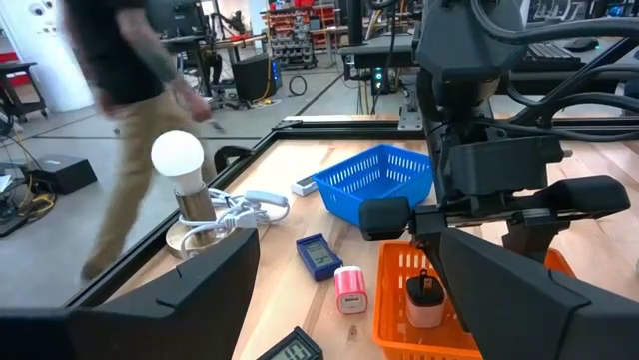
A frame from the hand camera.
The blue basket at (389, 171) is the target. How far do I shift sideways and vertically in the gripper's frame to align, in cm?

9.8 centimetres right, 10.7 centimetres down

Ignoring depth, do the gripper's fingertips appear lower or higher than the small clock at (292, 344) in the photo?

Higher

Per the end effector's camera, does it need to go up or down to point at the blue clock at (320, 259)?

Down

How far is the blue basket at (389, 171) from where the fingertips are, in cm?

43.2 centimetres

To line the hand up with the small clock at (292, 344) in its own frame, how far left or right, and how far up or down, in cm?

3.6 centimetres left, 16.4 centimetres down

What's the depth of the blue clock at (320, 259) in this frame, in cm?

36.0 centimetres

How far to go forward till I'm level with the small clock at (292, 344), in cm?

11.2 centimetres

